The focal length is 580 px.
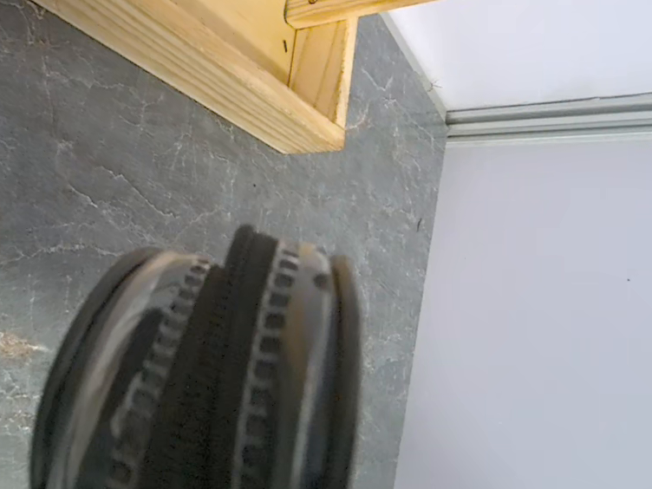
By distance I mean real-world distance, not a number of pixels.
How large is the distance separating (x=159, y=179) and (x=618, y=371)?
0.54 metres

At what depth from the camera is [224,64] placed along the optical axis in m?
0.33

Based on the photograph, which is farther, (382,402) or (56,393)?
(382,402)

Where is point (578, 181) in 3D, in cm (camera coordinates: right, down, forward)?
(27.5, -7.3, 78.0)

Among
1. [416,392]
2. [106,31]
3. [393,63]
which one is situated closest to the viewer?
[106,31]

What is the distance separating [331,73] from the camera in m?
0.46

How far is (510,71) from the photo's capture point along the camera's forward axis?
766 millimetres

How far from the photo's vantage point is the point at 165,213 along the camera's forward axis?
0.36 m

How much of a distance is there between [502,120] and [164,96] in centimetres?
56.9

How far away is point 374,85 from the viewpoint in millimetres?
625

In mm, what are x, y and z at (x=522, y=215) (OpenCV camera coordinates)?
(219, -37, 789)

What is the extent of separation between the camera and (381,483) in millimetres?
677

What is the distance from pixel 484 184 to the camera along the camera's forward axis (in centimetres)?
81.6

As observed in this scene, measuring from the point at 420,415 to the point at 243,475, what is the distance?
28.06 inches

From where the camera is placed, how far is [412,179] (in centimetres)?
72.0

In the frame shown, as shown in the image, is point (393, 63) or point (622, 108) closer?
point (393, 63)

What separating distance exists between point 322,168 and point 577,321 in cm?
35.2

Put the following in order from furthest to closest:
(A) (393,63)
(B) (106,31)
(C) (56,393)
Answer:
(A) (393,63) > (B) (106,31) > (C) (56,393)

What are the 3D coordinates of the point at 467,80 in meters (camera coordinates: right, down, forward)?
(0.165, -0.194, 0.789)

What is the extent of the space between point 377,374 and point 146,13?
46.7 cm

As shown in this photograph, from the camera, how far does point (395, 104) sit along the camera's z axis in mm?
671

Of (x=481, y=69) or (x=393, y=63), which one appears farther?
(x=481, y=69)

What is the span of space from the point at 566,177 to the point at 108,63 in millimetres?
614
